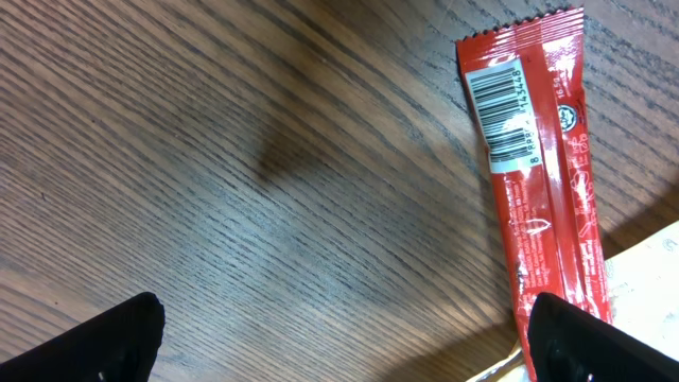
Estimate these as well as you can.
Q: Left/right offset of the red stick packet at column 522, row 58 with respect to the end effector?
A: right: 5.4 cm
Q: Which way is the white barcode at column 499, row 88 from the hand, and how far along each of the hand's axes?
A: right: 4.9 cm / up: 5.5 cm / forward: 3.6 cm
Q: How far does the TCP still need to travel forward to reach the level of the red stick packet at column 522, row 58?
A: 3.7 cm
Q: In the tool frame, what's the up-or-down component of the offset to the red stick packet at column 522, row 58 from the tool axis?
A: up: 6.3 cm
